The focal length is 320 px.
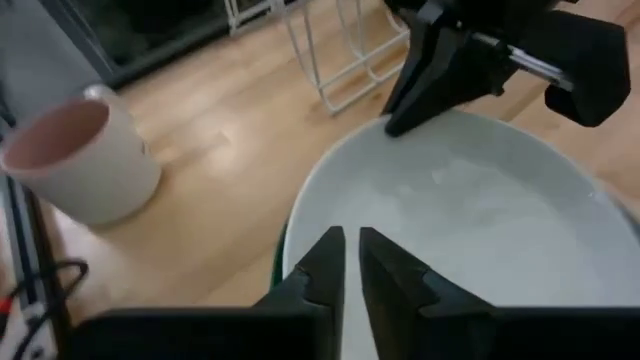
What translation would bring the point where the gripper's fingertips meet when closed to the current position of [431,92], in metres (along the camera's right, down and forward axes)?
(0.063, -0.081, 0.110)

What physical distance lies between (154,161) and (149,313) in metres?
0.346

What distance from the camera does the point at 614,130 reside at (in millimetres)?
309

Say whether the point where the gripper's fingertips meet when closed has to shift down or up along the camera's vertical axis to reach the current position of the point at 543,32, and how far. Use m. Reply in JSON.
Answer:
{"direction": "up", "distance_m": 0.095}

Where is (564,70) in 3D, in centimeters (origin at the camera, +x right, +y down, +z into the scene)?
(11.6, -5.4, 15.4)

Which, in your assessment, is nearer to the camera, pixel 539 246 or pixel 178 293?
pixel 539 246

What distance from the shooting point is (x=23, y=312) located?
25.8 cm

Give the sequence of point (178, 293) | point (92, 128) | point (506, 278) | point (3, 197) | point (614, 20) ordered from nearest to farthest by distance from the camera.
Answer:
point (506, 278), point (178, 293), point (92, 128), point (3, 197), point (614, 20)

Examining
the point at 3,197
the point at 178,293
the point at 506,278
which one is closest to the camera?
the point at 506,278

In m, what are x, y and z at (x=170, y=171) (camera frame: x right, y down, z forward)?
(-0.169, -0.013, 0.359)

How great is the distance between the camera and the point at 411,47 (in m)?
0.236

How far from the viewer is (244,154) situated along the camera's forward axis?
35.8 cm

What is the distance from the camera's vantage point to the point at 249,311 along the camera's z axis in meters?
0.035

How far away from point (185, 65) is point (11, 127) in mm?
229

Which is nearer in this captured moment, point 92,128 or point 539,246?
point 539,246

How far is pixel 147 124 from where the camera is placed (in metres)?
0.412

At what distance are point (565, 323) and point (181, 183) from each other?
35.8 cm

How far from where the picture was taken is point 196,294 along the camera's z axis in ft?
0.889

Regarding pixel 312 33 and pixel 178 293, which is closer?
pixel 178 293

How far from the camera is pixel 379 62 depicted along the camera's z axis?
419 millimetres

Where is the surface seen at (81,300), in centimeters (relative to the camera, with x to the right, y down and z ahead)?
(-21.2, 10.3, 28.2)

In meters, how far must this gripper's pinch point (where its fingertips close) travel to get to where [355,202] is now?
0.131

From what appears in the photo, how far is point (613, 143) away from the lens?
301mm

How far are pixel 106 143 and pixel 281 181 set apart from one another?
0.156 m

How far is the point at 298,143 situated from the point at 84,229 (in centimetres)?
23.7

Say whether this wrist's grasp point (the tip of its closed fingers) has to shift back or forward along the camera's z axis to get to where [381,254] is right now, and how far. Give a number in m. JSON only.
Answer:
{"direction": "back", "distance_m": 0.027}

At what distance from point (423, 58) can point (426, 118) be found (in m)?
0.042
